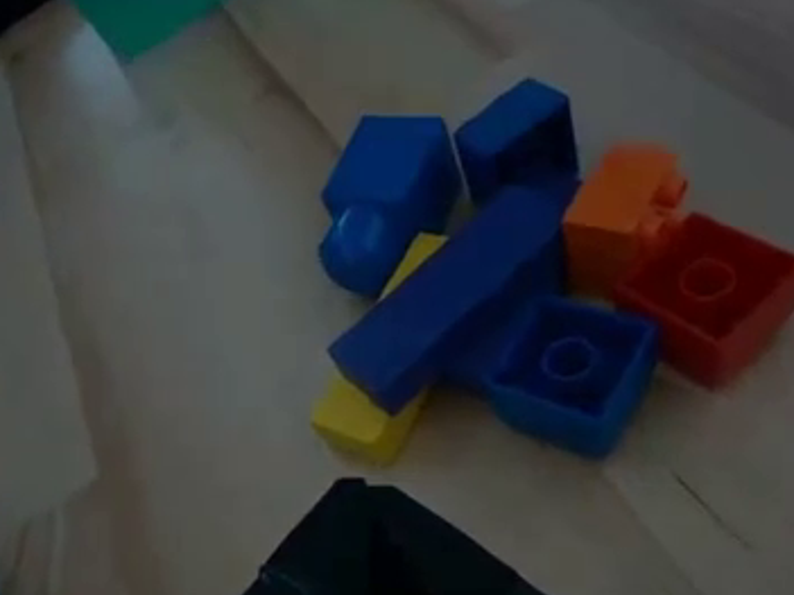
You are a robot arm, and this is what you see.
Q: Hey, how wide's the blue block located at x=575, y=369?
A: Approximately 0.035 meters
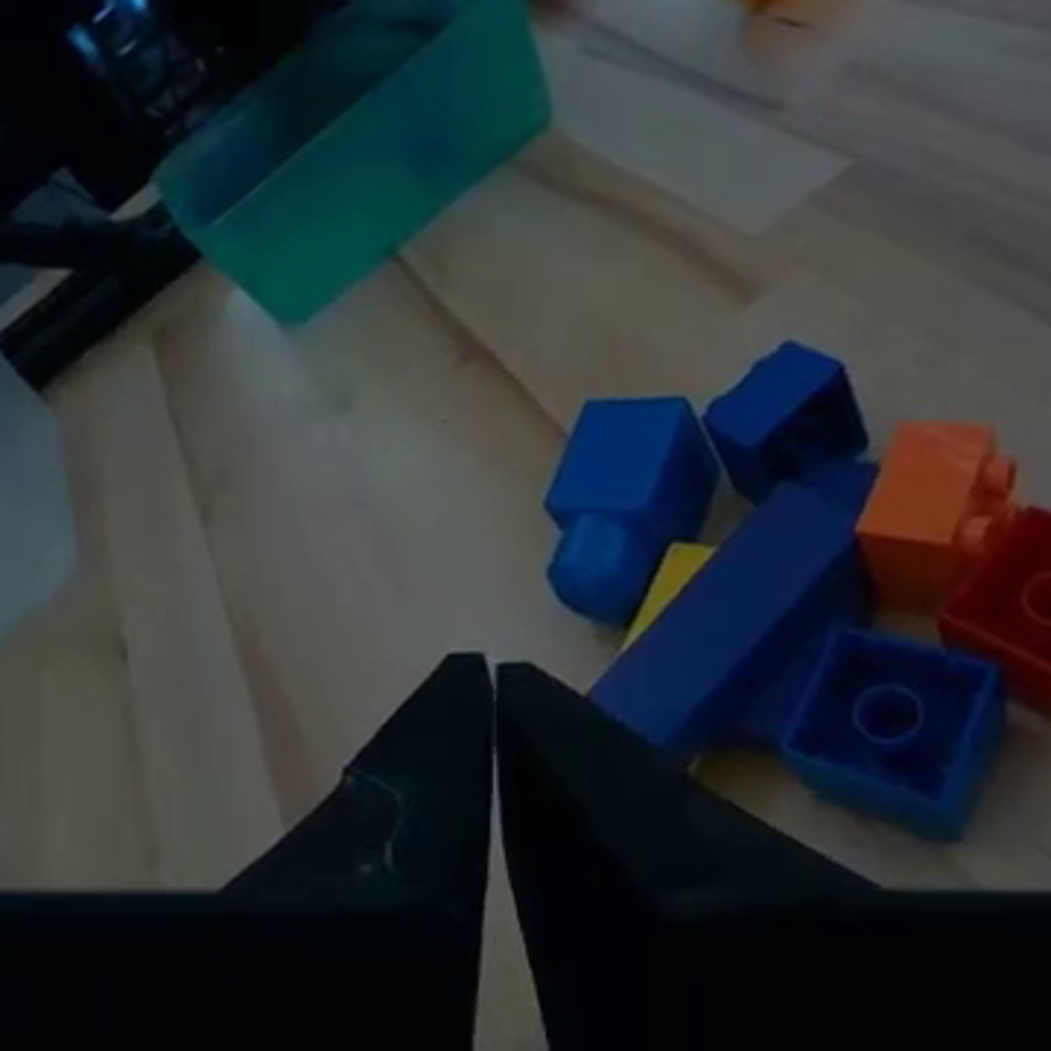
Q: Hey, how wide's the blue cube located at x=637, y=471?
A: Approximately 0.042 meters
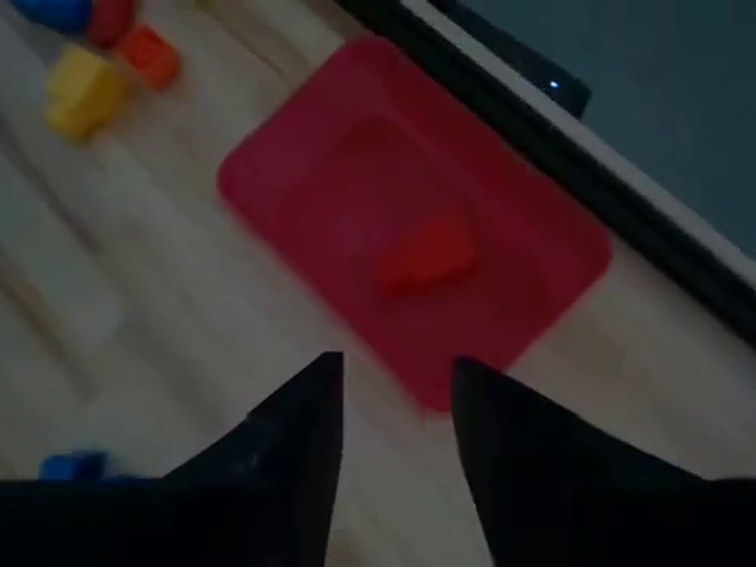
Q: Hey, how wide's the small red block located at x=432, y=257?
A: Approximately 0.033 meters
